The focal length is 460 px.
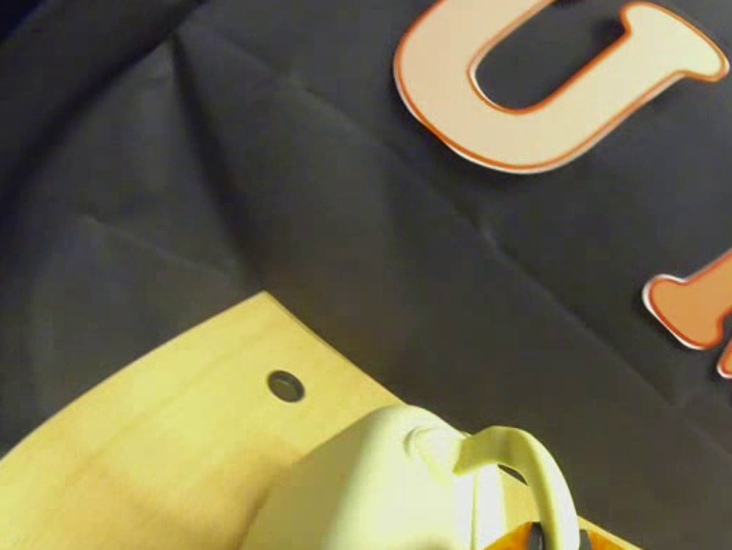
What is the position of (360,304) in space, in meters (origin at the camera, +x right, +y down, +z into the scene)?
(-0.008, 0.046, 0.655)

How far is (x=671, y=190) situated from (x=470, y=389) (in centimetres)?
40.9

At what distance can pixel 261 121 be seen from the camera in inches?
24.22

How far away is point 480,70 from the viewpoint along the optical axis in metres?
0.460

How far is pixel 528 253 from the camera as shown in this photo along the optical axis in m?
0.507

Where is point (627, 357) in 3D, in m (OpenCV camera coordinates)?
(0.326, 0.116, 0.490)

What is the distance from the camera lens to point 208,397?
0.558 meters

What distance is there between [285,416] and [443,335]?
0.258 m

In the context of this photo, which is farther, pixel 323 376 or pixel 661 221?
pixel 323 376

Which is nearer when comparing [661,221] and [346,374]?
[661,221]

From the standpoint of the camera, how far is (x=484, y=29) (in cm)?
44.3

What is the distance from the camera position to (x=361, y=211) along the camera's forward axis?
59.5 centimetres

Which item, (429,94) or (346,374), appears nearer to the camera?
(429,94)

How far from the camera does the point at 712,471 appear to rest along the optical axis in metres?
0.460

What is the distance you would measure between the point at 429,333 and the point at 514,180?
10.32 inches

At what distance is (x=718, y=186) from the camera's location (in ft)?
1.228

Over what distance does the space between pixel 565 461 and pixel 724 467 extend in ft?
0.840
